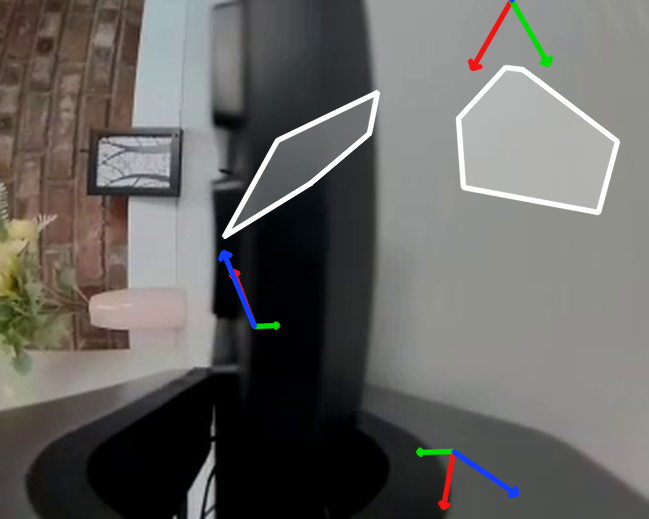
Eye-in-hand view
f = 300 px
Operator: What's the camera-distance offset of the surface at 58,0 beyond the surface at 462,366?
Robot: about 216 mm
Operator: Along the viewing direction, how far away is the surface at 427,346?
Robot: about 93 mm
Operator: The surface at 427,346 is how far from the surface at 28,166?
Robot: about 614 mm
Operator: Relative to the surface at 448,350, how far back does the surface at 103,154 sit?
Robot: about 264 mm
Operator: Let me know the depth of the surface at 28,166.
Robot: about 338 mm
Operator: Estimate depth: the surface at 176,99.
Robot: about 398 mm
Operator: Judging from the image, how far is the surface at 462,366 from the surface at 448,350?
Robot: about 6 mm
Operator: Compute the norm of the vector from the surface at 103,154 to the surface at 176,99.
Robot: about 150 mm
